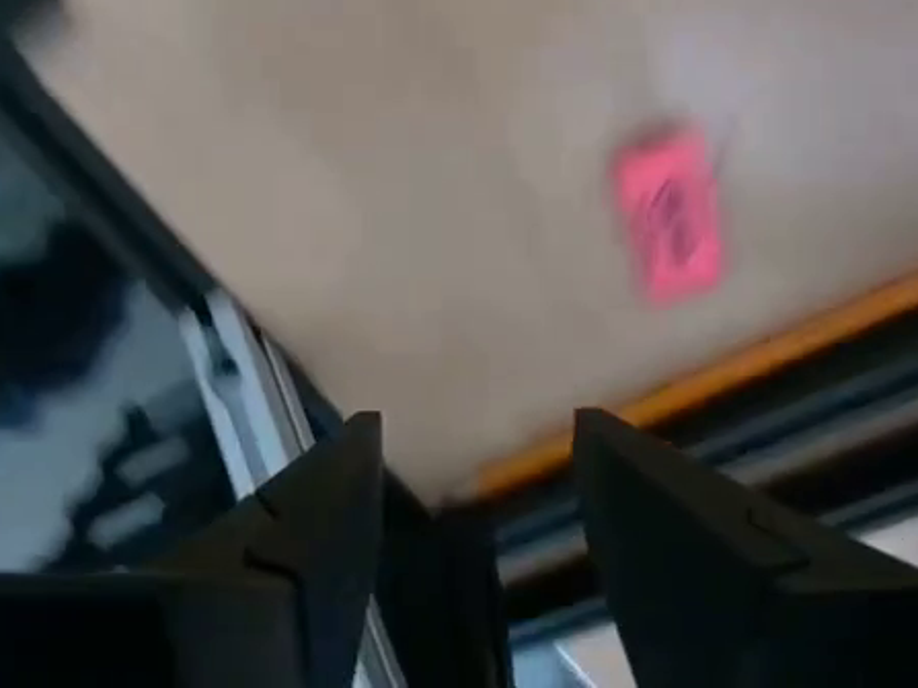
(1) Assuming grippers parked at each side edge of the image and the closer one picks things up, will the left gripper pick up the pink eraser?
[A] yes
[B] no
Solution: B
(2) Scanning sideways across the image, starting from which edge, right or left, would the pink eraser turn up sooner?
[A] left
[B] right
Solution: B
